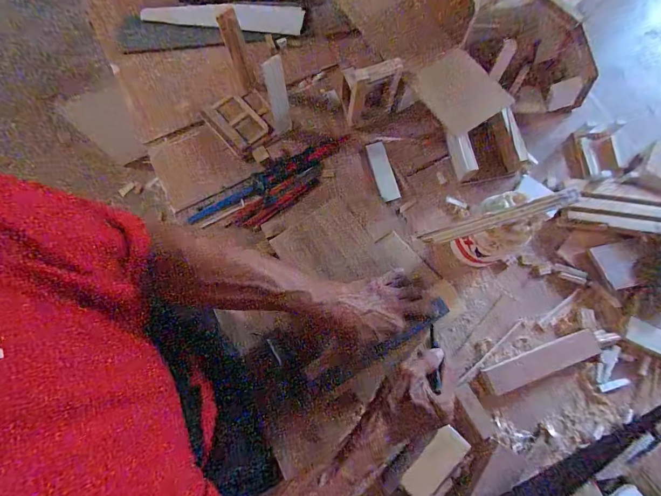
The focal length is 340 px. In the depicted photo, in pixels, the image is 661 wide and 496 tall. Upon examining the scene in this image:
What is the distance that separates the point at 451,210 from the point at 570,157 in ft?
0.810

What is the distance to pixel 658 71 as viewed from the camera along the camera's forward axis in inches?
26.45

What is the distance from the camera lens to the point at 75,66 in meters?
0.646

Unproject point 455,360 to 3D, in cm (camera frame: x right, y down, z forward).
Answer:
(18.4, 16.6, 50.1)

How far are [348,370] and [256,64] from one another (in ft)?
1.944

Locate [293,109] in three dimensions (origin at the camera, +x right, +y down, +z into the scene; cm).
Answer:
(-6.8, -25.4, 62.8)

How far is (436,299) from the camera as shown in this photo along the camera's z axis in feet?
1.679

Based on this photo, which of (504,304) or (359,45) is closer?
(504,304)

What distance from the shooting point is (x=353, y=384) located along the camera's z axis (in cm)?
39.6

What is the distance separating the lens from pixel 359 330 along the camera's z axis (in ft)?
1.375

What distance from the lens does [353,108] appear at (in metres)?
0.573

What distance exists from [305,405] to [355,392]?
5.8cm

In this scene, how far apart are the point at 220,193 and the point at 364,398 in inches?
15.66

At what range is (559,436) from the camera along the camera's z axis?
476 millimetres

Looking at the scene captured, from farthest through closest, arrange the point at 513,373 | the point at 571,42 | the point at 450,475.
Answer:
1. the point at 571,42
2. the point at 513,373
3. the point at 450,475

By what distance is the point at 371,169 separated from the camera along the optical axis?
0.588 meters

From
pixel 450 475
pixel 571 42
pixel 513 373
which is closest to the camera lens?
pixel 450 475

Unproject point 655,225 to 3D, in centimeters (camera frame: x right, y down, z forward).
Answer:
(50.8, -3.5, 53.4)

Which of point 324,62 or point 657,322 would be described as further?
point 324,62

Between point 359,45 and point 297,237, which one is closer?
point 297,237

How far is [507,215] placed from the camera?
41.5 centimetres

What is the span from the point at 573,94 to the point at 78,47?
90.6 cm

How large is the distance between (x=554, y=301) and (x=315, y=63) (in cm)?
59.6
